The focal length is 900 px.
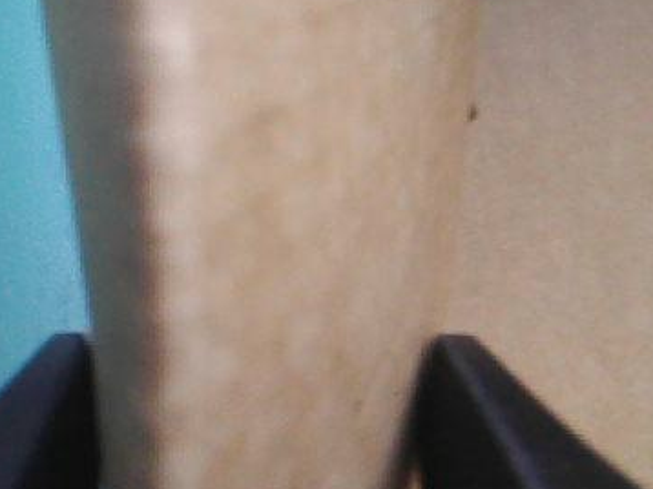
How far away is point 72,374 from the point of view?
0.103 metres

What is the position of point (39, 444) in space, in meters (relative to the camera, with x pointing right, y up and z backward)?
(-0.028, -0.019, -0.088)

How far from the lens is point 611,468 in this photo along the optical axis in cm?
9.0

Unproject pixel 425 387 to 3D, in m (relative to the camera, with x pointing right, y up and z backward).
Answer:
(0.012, -0.018, -0.118)

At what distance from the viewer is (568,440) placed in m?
0.094

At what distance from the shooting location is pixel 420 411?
0.395 feet

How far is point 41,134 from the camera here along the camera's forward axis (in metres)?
0.416

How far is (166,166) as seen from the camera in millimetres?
59

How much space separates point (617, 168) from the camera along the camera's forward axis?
0.169 meters

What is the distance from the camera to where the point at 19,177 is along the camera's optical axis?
1.327 feet

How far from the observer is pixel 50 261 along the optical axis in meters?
0.390

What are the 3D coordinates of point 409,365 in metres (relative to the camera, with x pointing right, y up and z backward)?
(0.011, -0.016, -0.125)

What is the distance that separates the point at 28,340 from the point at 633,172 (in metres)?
0.279
